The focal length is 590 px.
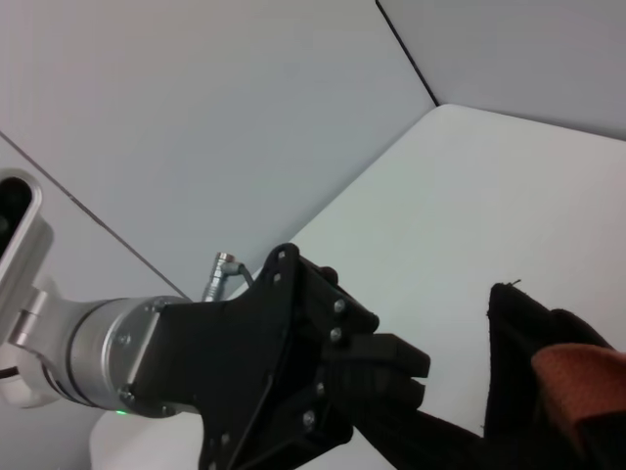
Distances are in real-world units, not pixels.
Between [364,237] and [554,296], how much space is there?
0.240m

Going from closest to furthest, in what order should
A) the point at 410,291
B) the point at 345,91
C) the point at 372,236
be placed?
the point at 410,291
the point at 372,236
the point at 345,91

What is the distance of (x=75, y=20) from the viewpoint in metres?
0.585

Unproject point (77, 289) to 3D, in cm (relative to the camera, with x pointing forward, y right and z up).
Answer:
(68.3, -27.7, -6.1)

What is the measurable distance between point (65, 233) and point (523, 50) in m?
0.509

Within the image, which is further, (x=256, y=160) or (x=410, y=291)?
(x=256, y=160)

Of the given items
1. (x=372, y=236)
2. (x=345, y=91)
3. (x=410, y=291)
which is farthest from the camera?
(x=345, y=91)

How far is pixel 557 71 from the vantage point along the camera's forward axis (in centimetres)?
54.5

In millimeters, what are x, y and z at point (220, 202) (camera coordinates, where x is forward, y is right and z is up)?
(712, -119, 41)

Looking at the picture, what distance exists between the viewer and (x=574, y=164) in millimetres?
540

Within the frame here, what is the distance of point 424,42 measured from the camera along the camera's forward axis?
0.692 m

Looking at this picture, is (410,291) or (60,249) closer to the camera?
(410,291)

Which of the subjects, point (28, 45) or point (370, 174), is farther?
point (370, 174)

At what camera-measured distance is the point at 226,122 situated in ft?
2.232

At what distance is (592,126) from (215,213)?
0.418 metres

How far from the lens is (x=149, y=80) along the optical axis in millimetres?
632

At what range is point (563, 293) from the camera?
1.474ft

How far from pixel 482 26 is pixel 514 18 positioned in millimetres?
51

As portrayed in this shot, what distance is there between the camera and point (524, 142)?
1.981ft

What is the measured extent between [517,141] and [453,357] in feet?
0.855

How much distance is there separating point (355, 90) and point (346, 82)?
0.052 ft

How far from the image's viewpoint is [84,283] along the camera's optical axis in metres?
0.684

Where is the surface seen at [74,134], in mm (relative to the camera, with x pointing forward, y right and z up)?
(622, -255, 106)
